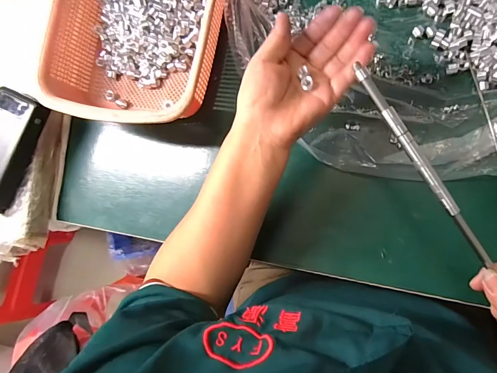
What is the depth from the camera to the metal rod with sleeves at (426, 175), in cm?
28.4
